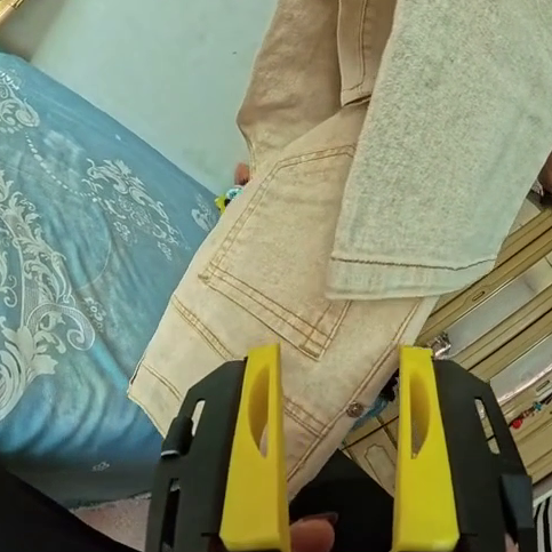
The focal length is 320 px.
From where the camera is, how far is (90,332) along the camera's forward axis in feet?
1.50

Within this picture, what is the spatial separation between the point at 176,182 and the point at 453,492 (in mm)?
1384

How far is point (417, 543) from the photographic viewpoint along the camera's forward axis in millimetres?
46

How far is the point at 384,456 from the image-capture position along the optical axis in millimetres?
1722

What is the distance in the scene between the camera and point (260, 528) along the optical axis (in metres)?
0.06

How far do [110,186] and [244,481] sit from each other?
0.94 m

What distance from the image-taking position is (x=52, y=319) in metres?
0.42

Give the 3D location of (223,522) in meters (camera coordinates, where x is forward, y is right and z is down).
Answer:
(0.057, -0.014, 0.053)

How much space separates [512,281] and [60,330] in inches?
83.04

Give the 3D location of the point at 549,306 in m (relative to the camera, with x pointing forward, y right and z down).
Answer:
(1.425, 1.558, 0.084)

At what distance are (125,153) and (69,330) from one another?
0.82 metres

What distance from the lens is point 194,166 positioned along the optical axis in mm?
1513

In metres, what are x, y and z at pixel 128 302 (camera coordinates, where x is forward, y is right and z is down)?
(0.590, -0.279, 0.037)

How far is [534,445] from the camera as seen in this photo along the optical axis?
4.031ft

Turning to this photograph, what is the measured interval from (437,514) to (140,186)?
1.10 metres

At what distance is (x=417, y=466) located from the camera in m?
0.06

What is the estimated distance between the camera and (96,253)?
61.7cm
